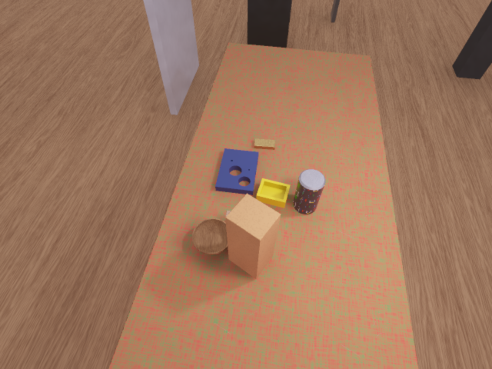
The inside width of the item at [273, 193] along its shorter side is 4.7 centimetres.
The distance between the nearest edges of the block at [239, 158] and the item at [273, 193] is 1.5 centimetres.
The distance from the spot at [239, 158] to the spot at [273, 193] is 15.4 centimetres.
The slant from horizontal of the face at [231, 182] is 0°.
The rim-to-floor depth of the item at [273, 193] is 2.0 centimetres.
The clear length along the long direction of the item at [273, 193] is 6.6 centimetres.
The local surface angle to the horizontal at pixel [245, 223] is 0°.
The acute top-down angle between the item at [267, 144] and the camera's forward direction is 86°.
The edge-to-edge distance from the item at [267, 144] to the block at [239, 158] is 3.1 centimetres.
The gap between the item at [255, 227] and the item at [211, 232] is 1.5 centimetres.
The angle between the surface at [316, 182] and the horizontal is 0°.
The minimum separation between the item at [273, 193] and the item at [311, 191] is 1.9 centimetres.
